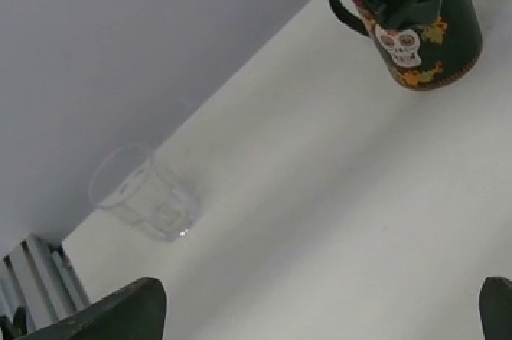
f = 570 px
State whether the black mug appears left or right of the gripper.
Right.

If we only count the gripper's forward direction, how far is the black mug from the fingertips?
Approx. 0.379 m.

